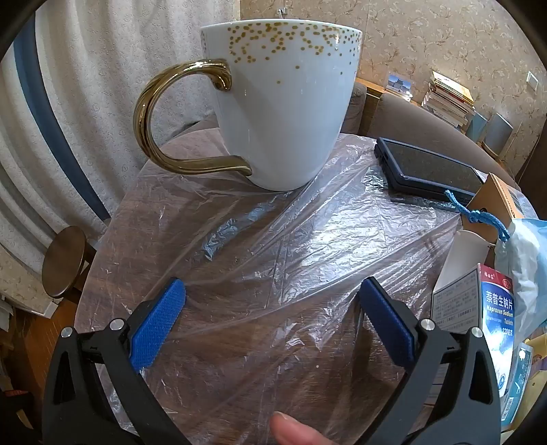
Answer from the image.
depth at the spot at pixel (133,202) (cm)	14.7
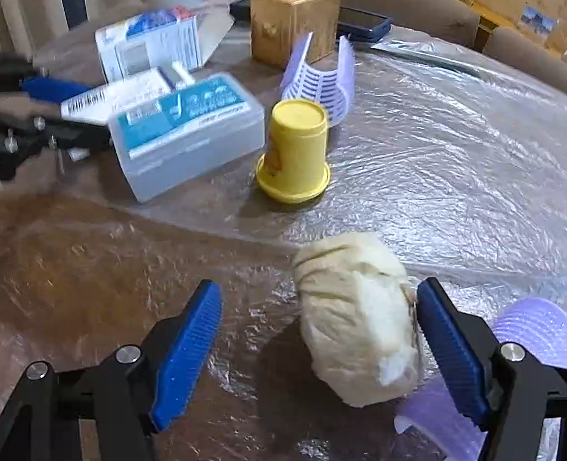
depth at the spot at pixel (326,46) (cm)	24.0
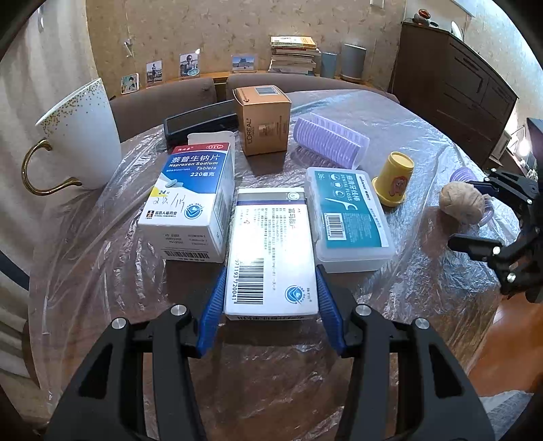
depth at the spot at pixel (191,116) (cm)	23.1
